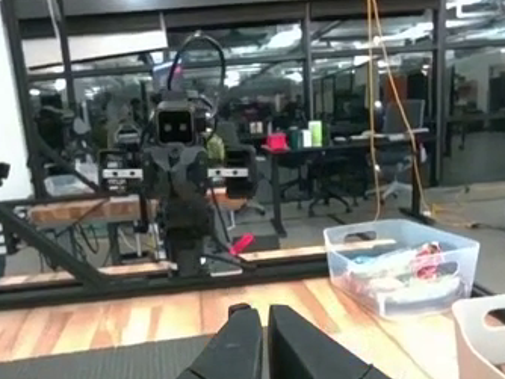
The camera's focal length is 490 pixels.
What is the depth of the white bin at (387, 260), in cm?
65.8
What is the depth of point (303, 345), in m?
0.08
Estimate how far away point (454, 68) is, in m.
5.03
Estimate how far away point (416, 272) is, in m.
0.65
